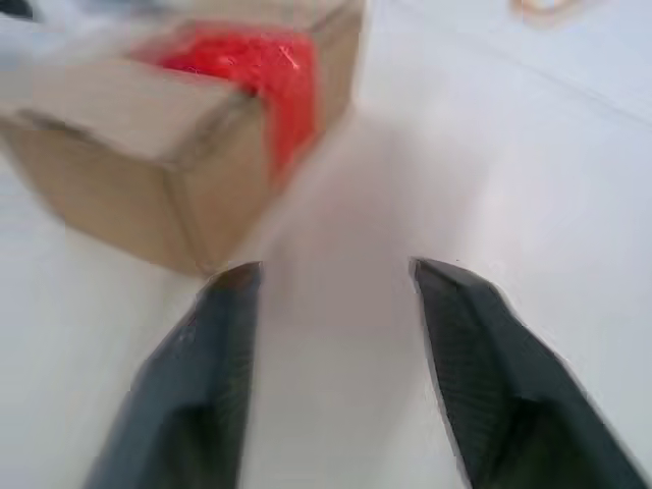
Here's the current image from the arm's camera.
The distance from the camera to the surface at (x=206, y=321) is 7 centimeters.
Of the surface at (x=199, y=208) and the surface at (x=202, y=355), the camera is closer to the surface at (x=202, y=355).
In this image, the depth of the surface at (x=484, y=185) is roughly 20 centimeters.
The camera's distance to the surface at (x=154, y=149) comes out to 12 centimeters.
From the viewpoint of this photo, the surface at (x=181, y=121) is 13 centimeters away.
